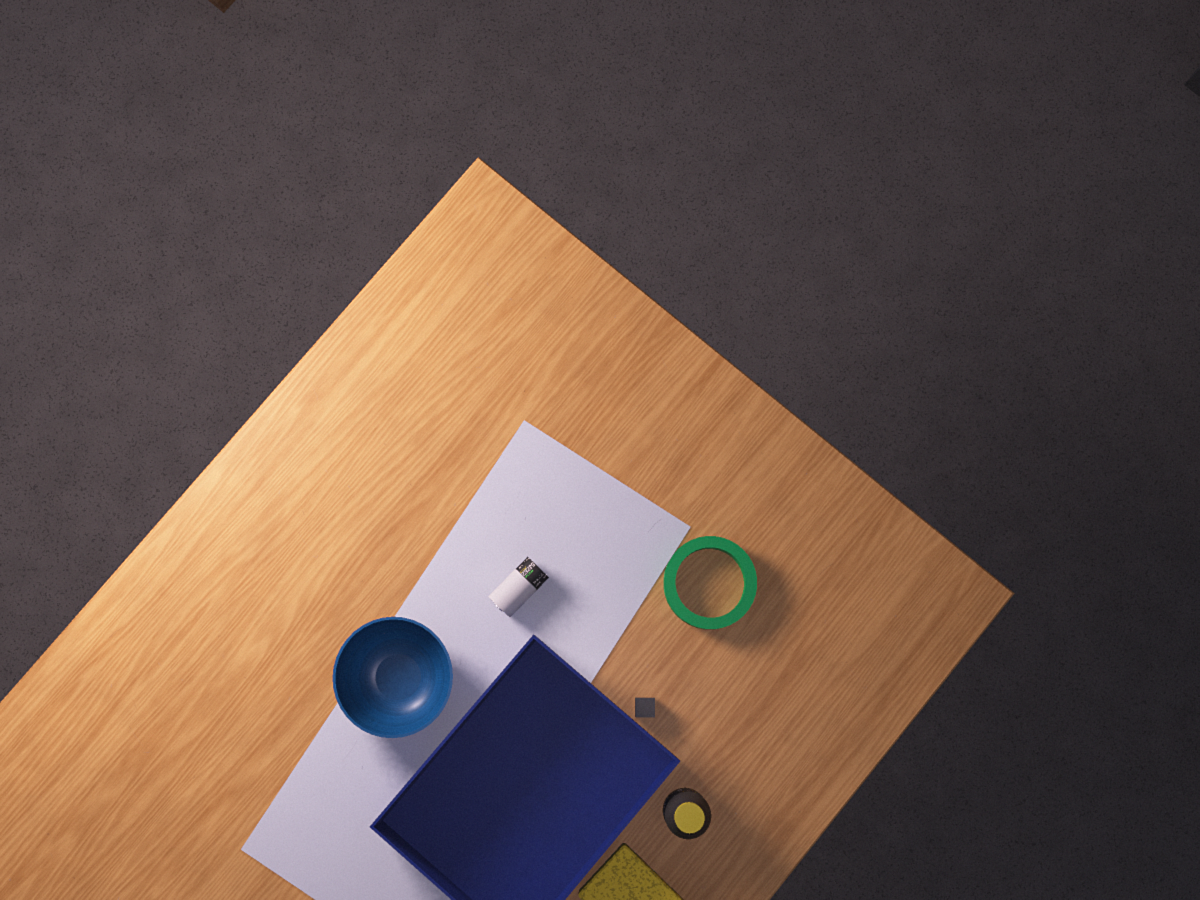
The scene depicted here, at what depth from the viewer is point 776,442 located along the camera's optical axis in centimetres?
180.8

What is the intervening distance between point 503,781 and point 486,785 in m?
0.019

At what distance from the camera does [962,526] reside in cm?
274.4

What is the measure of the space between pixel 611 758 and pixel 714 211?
1.312 m

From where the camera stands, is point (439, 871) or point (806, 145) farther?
point (806, 145)

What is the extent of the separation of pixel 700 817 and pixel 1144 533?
137.7cm

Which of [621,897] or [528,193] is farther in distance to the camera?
[528,193]

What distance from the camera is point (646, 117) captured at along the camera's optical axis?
284.3cm

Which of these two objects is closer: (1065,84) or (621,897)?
(621,897)

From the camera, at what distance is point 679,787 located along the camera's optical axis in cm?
175.6

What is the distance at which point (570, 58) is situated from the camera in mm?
2858

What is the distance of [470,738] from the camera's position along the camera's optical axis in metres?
1.759

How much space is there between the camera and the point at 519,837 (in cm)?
174.5

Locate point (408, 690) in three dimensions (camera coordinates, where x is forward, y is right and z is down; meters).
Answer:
(1.765, -0.207, 0.261)

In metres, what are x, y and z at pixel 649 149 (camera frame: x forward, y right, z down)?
(2.835, 0.086, -0.523)

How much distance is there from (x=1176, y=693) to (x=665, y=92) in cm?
133.8

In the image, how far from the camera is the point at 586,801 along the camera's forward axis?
5.741ft
